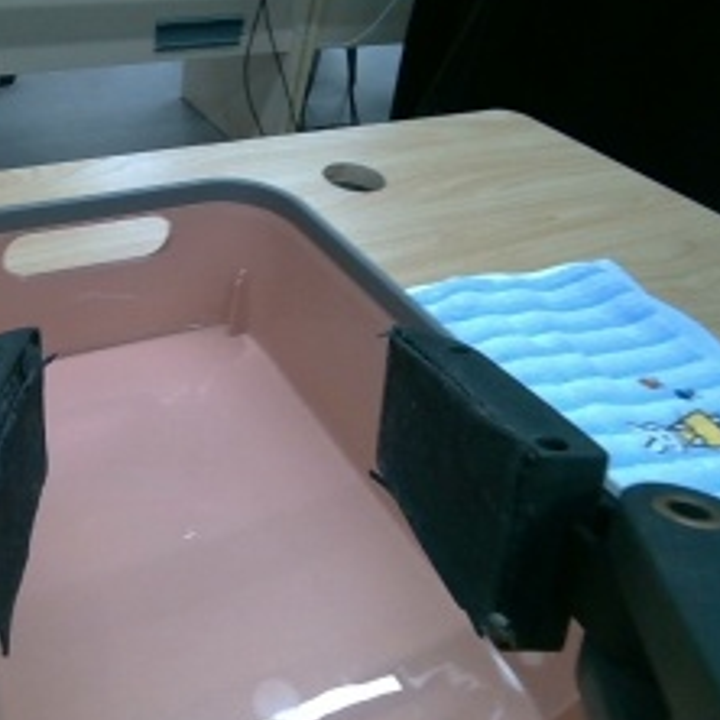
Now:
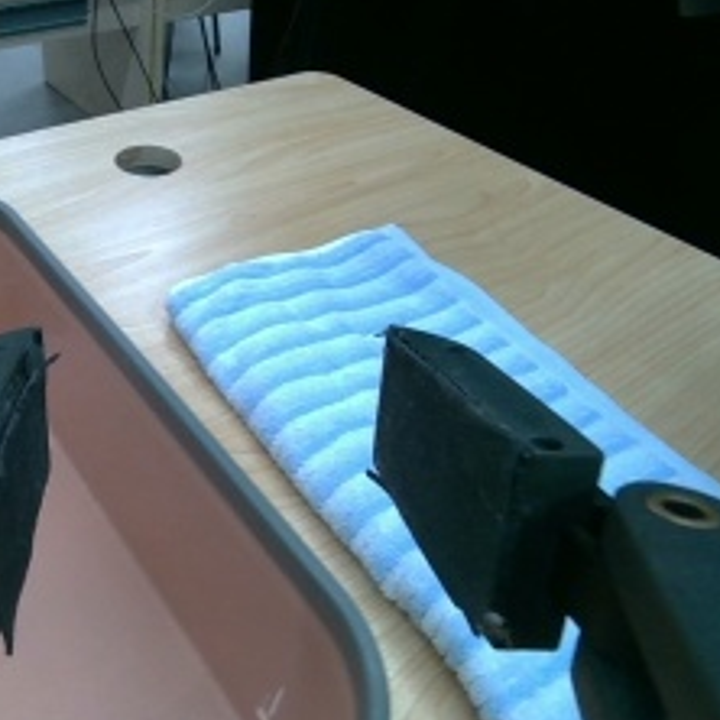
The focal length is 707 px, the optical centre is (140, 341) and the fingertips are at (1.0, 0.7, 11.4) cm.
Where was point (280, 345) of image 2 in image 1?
[510, 354]
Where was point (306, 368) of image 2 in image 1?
[537, 376]
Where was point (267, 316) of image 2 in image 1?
[494, 327]
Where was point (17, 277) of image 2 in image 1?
[293, 262]
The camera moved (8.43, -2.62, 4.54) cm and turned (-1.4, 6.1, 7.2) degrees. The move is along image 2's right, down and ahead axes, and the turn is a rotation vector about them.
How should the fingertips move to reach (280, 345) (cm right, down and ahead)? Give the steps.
Match in image 1: (510, 354)
Lens distortion: small
Without the rotation = (510, 354) rotated by (1.4, -6.1, -7.2) degrees = (417, 297)
Shift in x = 417 - 280 = 137 px
Pixels from centre = 417 - 140 = 277 px
Depth = (focal length * move right - pixels from centre * move ahead) / shift = (707 * 8.43 - 277 * 4.54) / 137 = (5960.01 - 1257.58) / 137 = 4702.43 / 137 = 34.3 cm
Right of the camera = (x - centre x) * depth / focal length = (280 - 140) * 34.3 / 707 = 6.8 cm
Down from the camera = (y - centre y) * depth / focal length = (345 - 341) * 34.3 / 707 = 0.2 cm
Offset = (right, down, depth) - fingertips = (6.8, 0.2, 34.3) - (1.0, 0.7, 11.4) = (5.8, -0.5, 22.9) cm
If I closed now, would that point be between the fingertips? no
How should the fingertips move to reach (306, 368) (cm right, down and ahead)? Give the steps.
Match in image 1: (537, 376)
Lens distortion: small
Without the rotation = (537, 376) rotated by (1.4, -6.1, -7.2) degrees = (443, 315)
Shift in x = 443 - 306 = 137 px
Pixels from centre = 443 - 140 = 303 px
Depth = (focal length * move right - pixels from centre * move ahead) / shift = (707 * 8.43 - 303 * 4.54) / 137 = (5960.01 - 1375.62) / 137 = 4584.39 / 137 = 33.5 cm
Right of the camera = (x - centre x) * depth / focal length = (306 - 140) * 33.5 / 707 = 7.9 cm
Down from the camera = (y - centre y) * depth / focal length = (368 - 341) * 33.5 / 707 = 1.3 cm
Offset = (right, down, depth) - fingertips = (7.9, 1.3, 33.5) - (1.0, 0.7, 11.4) = (6.9, 0.6, 22.1) cm
If I closed now, would that point be between the fingertips? no
